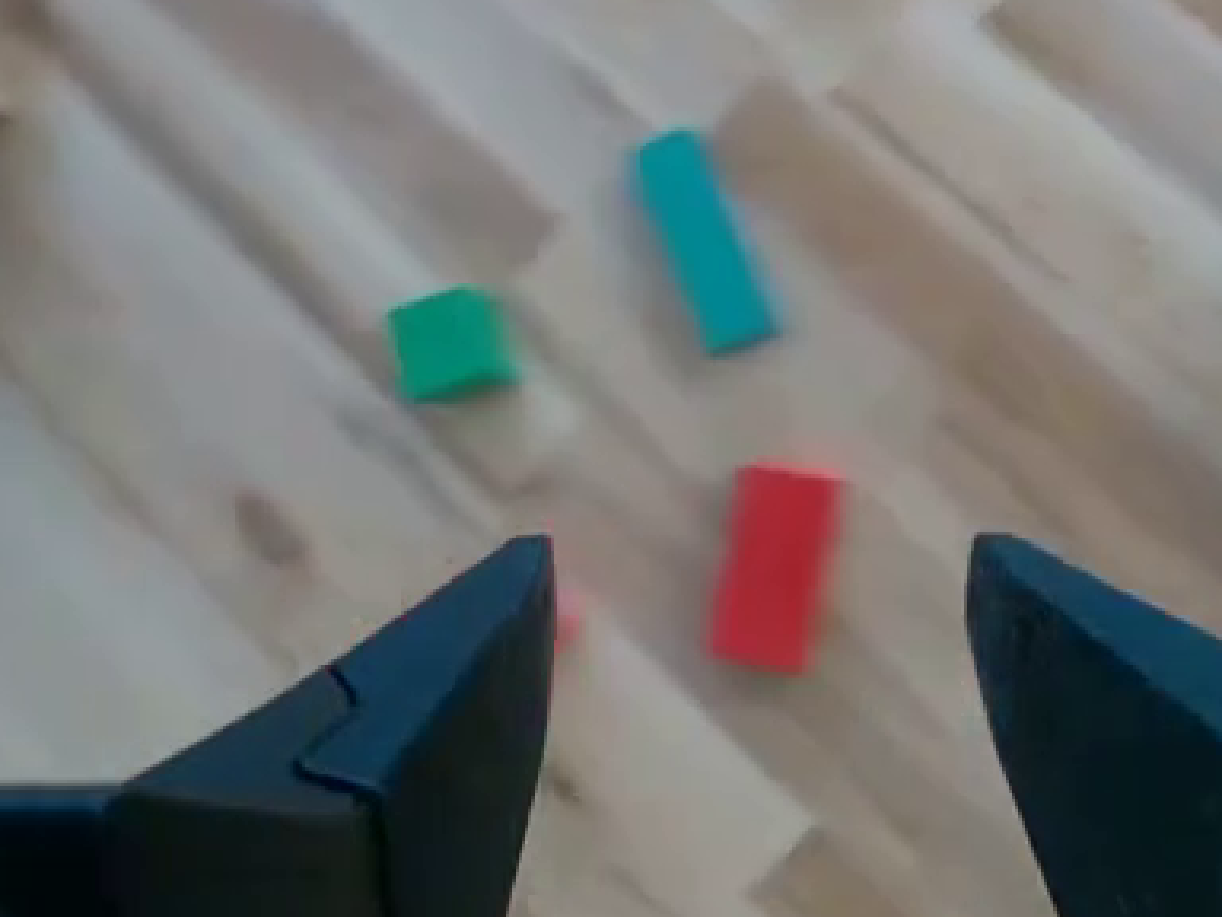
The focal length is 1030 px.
Ignore everything else; how wide is the green cube at column 453, row 351? Tell me briefly. Answer: About 3.6 centimetres.
How long would the red block at column 787, row 498 be if I held it up to a ruler? Tell me briefly. Answer: Around 6.3 centimetres long.
What's the camera depth reading for the green cube at column 453, row 351? Tell me briefly. Answer: That's 33.0 centimetres.
Do you know how wide the red block at column 787, row 498 is? Tell me briefly. Answer: About 3.2 centimetres across.
